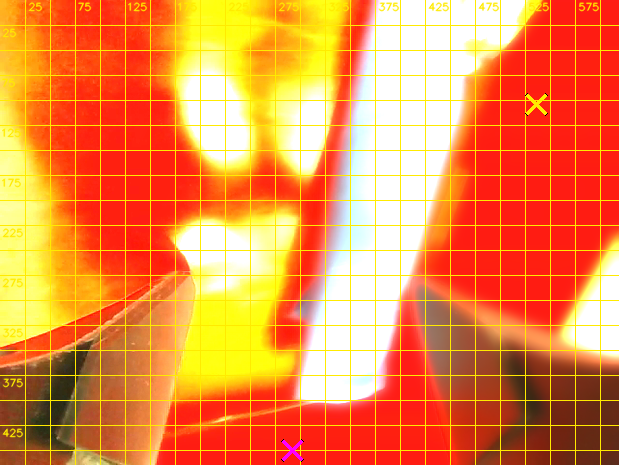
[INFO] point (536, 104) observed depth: 157 millimetres
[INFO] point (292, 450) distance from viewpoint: 198 millimetres
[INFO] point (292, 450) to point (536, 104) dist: 201 millimetres
